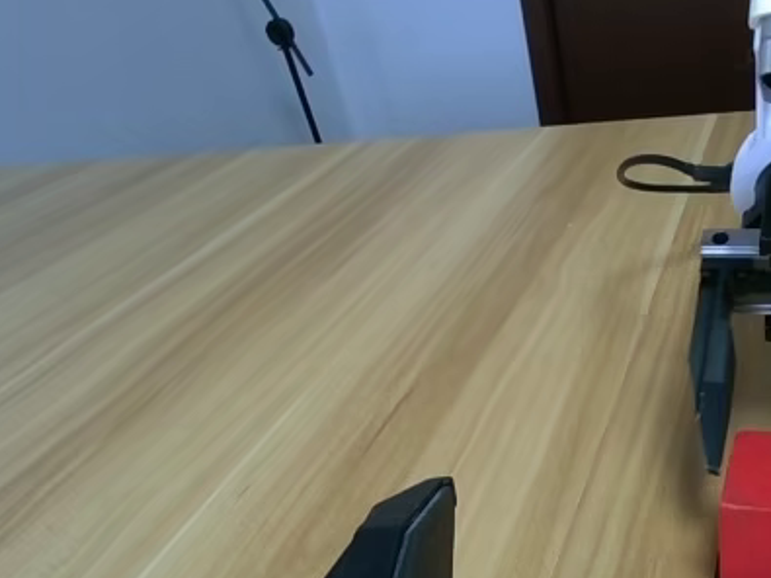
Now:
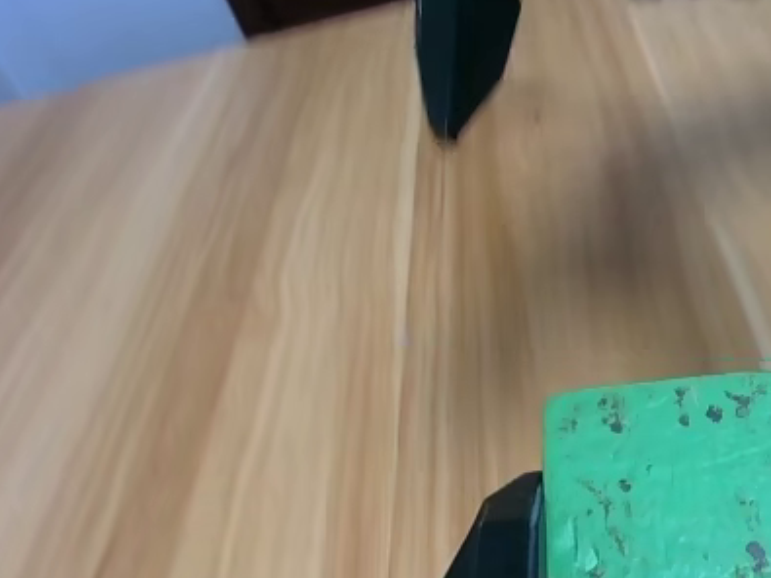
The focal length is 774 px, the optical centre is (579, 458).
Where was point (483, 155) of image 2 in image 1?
[735, 216]
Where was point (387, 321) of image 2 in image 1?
[636, 303]
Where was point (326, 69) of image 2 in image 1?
[627, 147]
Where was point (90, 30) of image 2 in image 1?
[430, 123]
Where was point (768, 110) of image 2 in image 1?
out of view
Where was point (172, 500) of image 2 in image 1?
[456, 376]
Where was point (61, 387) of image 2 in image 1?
[393, 302]
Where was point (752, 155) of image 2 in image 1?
out of view
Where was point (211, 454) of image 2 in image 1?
[489, 356]
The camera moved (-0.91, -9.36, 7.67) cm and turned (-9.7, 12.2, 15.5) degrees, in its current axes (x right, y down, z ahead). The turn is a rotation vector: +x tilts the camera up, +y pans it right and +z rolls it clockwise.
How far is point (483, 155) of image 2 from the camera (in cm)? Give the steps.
Match in image 1: (735, 216)
Lens distortion: small
With the camera's turn undone = (735, 216) rotated by (9.7, -12.2, -15.5) degrees = (482, 54)
Disparity in y = 54 - 155 = -101 px
Pixels from centre = 54 - 458 = -404 px
Depth = (focal length * move down - pixels from centre * move ahead) / disparity = (774 * (-9.36) - (-404) * 7.67) / (-101) = (-7244.64 - (-3098.68)) / (-101) = -4145.96 / (-101) = 41.0 cm
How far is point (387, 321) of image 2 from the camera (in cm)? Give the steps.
Match in image 1: (636, 303)
Lens distortion: small
With the camera's turn undone = (636, 303) rotated by (9.7, -12.2, -15.5) degrees = (406, 171)
Disparity in y = 171 - 321 = -150 px
Pixels from centre = 171 - 458 = -287 px
Depth = (focal length * move down - pixels from centre * move ahead) / disparity = (774 * (-9.36) - (-287) * 7.67) / (-150) = (-7244.64 - (-2201.29)) / (-150) = -5043.35 / (-150) = 33.6 cm
